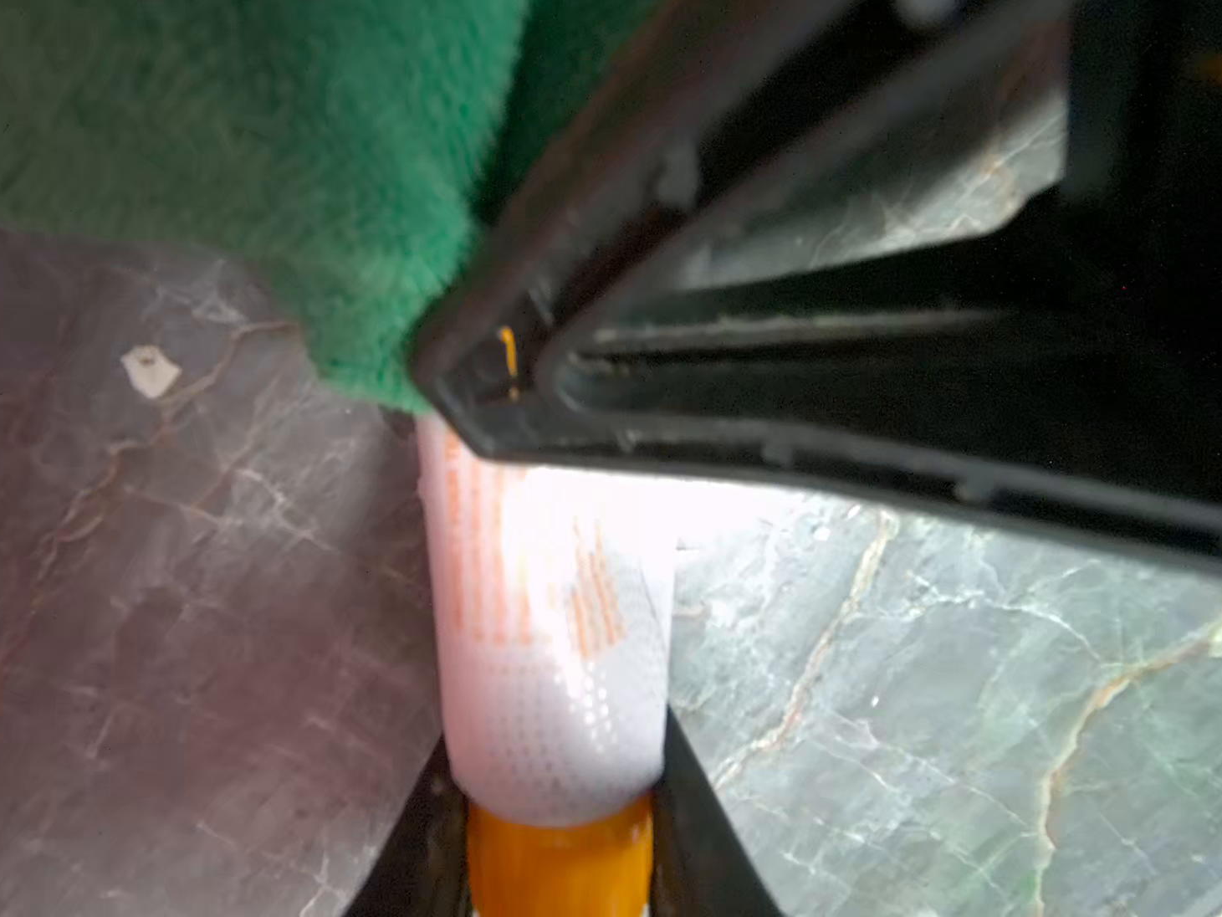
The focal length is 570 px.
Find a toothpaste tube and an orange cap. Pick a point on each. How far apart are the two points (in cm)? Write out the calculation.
Toothpaste tube: at (548, 653), depth ≈ 7.0 cm
Orange cap: at (557, 865), depth ≈ 6.8 cm
Offset across the image ≈ 2.3 cm
Depth offset = 7.0 - 6.8 = 0.2 cm
Total distance = √(offset across the image² + depth offset²) = √(2.3² + 0.2²) = 2.3 cm
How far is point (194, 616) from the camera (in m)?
0.090
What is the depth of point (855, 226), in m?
0.090
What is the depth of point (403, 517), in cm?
9.1
